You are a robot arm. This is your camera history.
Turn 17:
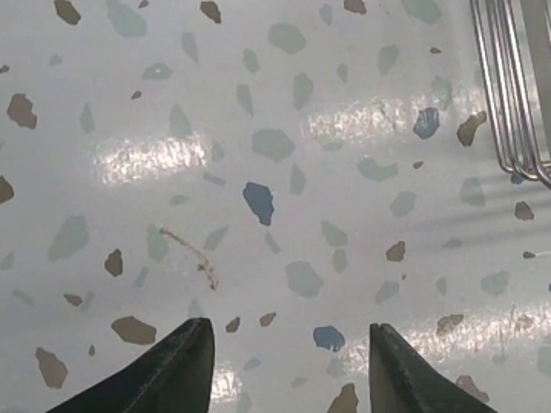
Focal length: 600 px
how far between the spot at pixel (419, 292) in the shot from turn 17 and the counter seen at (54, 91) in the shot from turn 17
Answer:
About 19.7 cm, straight-line.
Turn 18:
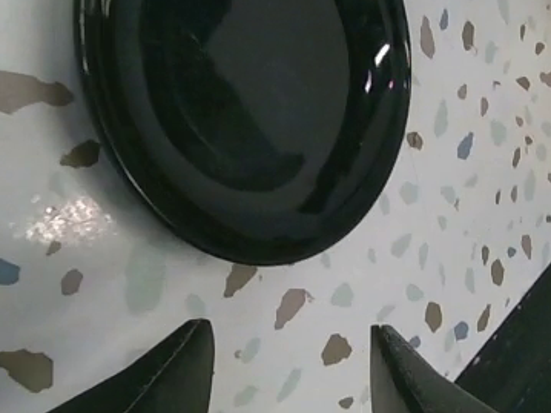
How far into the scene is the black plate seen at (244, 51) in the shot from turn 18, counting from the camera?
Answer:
22.5 cm, roughly.
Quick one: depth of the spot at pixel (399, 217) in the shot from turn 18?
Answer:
The camera is 29.8 cm from the spot at pixel (399, 217) in the shot from turn 18.
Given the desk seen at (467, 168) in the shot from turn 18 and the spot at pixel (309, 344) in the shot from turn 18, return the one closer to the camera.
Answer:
Should be the spot at pixel (309, 344) in the shot from turn 18.
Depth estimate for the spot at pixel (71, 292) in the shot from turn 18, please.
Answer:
Maybe 19.2 cm.
